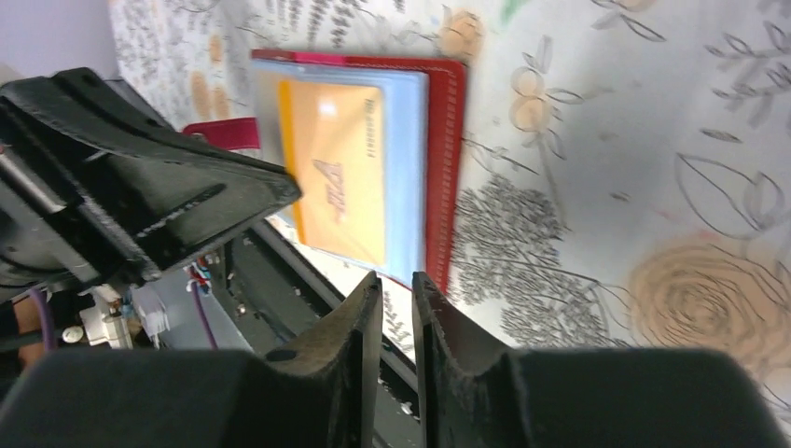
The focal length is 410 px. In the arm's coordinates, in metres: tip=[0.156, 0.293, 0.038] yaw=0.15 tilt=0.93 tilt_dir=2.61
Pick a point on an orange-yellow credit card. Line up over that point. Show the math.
Orange-yellow credit card: pixel (330, 112)
Where the gripper would land: (457, 251)
Offset right in the image ≈ -0.055 m
Offset up in the image ≈ 0.057 m
Image right, in the arm's axes = (cos(yaw), sin(yaw)) = (cos(0.15), sin(0.15)) = (0.989, 0.149)
Image up, in the arm's axes = (-sin(yaw), cos(yaw)) = (-0.149, 0.989)
Move = offset right * image right + offset up * image up = -0.055 * (0.989, 0.149) + 0.057 * (-0.149, 0.989) = (-0.063, 0.048) m
New position = tip + move = (0.156, 0.293) + (-0.063, 0.048) = (0.093, 0.341) m
Distance to move = sqrt((-0.063)^2 + 0.048^2) = 0.079 m
Lined up to begin with (within 0.02 m)? 0.079 >= 0.02, so no
